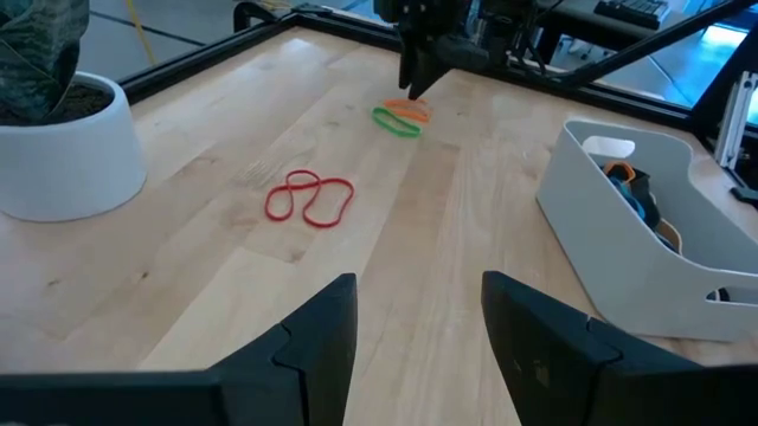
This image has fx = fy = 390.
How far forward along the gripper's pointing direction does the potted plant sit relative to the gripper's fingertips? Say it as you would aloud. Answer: One hundred fifty millimetres.
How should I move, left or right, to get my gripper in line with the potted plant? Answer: Left.
